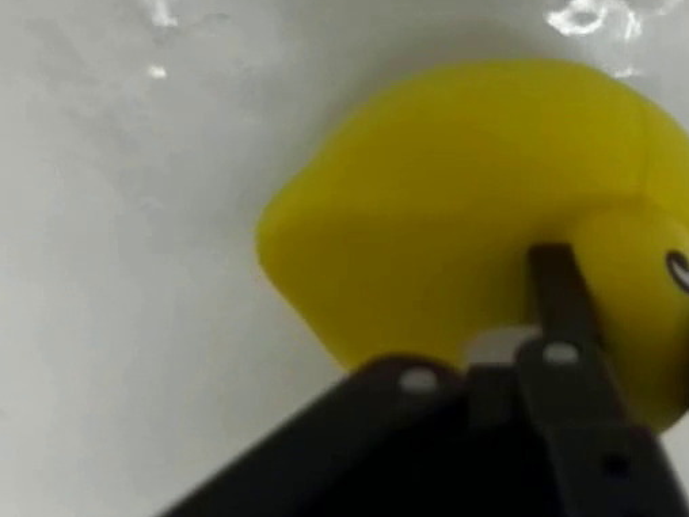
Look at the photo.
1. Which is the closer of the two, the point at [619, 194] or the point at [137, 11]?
point at [619, 194]
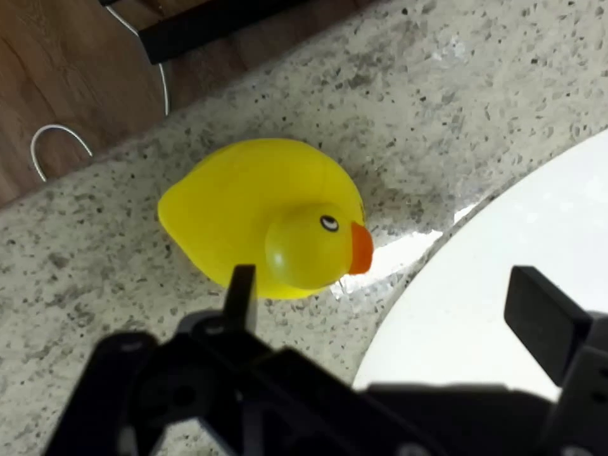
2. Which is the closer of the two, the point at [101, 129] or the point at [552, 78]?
point at [552, 78]
